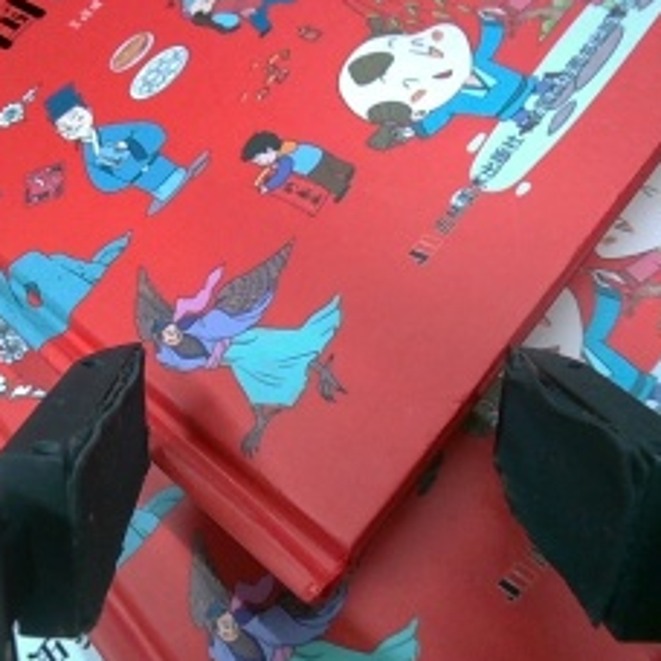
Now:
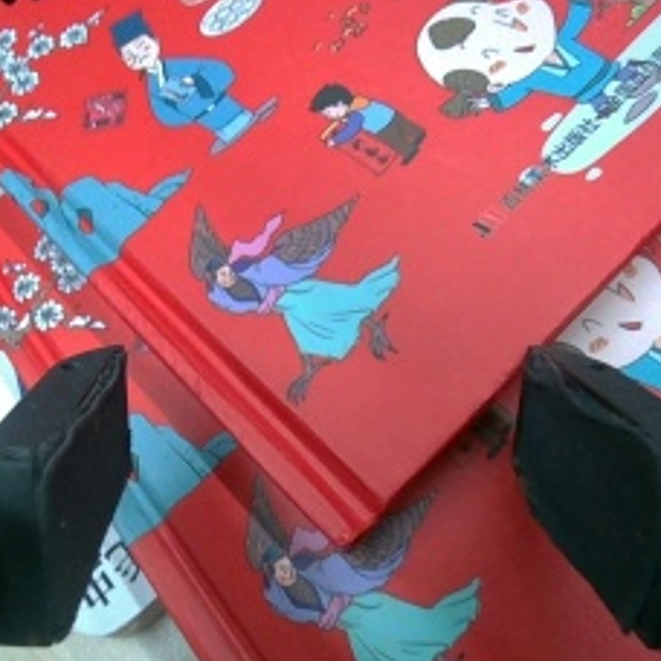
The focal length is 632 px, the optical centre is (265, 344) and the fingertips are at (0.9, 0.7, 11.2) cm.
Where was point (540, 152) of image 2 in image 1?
[468, 173]
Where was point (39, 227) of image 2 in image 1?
out of view
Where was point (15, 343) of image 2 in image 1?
out of view
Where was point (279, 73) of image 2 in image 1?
[209, 127]
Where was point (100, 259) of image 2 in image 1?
[50, 332]
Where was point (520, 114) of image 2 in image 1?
[445, 139]
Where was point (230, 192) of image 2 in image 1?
[170, 250]
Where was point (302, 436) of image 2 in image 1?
[259, 488]
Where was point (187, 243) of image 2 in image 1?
[132, 306]
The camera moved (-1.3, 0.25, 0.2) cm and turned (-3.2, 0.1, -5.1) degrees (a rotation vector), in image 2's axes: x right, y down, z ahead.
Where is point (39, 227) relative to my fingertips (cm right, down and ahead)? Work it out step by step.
Same point in image 1: out of view, so can't triangulate
Depth: about 14.1 cm
Right of the camera = (x - centre x) * depth / focal length = (39 - 265) * 14.1 / 632 = -5.0 cm
Down from the camera = (y - centre y) * depth / focal length = (227 - 344) * 14.1 / 632 = -2.6 cm
Offset = (right, down, depth) - fingertips = (-5.0, -2.6, 14.1) - (0.9, 0.7, 11.2) = (-5.9, -3.3, 2.9) cm
Between the fingers? no
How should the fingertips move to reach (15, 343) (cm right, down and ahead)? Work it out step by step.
Same point in image 1: out of view, so can't triangulate
Depth: about 12.8 cm
Right of the camera = (x - centre x) * depth / focal length = (15 - 265) * 12.8 / 632 = -5.1 cm
Down from the camera = (y - centre y) * depth / focal length = (343 - 344) * 12.8 / 632 = 0.0 cm
Offset = (right, down, depth) - fingertips = (-5.1, 0.0, 12.8) - (0.9, 0.7, 11.2) = (-6.0, -0.7, 1.6) cm
Between the fingers? no
